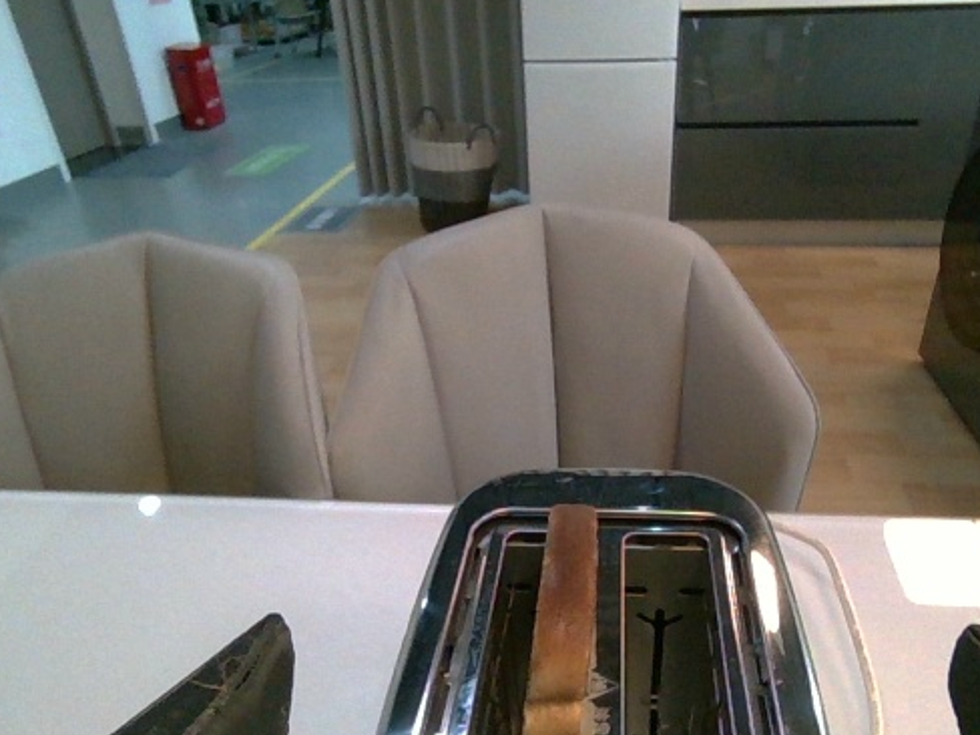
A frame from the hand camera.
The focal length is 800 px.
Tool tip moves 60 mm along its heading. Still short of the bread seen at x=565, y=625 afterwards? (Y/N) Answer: Y.
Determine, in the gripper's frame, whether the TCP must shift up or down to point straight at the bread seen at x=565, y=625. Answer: Down.
